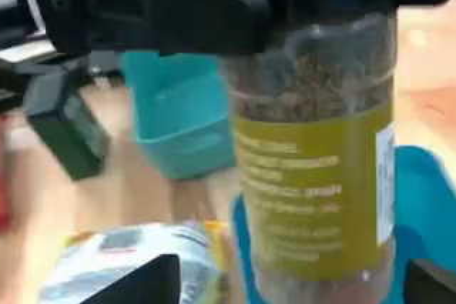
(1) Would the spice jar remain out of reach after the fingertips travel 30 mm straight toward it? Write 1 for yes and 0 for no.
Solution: 1
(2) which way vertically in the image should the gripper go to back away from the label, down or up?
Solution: down
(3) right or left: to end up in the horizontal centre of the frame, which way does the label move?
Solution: left
